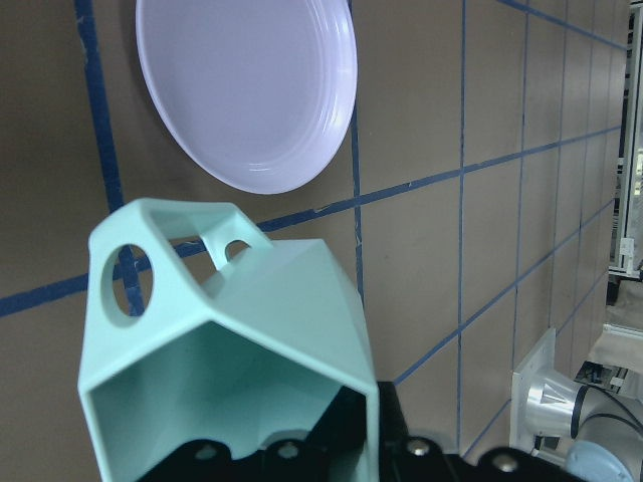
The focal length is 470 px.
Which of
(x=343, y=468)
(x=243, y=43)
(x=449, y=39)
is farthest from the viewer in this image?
(x=449, y=39)

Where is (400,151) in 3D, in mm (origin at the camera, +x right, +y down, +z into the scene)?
(85, -102, 517)

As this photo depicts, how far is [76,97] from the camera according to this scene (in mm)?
257

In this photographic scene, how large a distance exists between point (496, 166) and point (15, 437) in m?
0.692

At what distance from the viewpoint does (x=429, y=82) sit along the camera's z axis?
547 mm

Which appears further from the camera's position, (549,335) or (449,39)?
(549,335)

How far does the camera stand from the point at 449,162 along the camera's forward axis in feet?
2.013

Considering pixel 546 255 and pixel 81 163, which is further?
pixel 546 255

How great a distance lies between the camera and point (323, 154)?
387mm

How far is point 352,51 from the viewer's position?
0.395 m

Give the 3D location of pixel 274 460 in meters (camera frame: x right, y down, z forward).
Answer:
(-0.012, 0.051, 0.109)

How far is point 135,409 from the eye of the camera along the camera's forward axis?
159 mm

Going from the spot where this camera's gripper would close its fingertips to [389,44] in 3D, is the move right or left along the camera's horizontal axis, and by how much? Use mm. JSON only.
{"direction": "right", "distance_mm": 54}

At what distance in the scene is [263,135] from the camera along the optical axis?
0.355 m

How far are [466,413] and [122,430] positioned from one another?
709 mm

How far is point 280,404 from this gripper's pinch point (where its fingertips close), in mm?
48

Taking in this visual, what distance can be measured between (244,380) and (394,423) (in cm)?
9.4

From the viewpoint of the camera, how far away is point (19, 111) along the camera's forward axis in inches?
9.32

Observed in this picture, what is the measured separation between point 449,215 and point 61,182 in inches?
19.32

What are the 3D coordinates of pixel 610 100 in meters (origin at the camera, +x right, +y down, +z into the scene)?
(0.795, -0.395, 1.291)

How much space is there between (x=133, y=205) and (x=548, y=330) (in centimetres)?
110.0

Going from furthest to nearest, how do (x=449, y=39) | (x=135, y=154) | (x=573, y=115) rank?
(x=573, y=115) → (x=449, y=39) → (x=135, y=154)

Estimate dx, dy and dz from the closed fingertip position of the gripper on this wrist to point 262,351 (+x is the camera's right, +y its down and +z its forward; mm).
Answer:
(-41, -6, 58)

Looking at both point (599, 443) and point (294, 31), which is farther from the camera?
point (599, 443)

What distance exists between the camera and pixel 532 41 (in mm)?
792

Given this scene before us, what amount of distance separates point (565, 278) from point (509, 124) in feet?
1.810

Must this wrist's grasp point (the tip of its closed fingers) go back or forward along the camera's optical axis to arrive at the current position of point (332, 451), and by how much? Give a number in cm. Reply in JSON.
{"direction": "back", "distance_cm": 4.7}
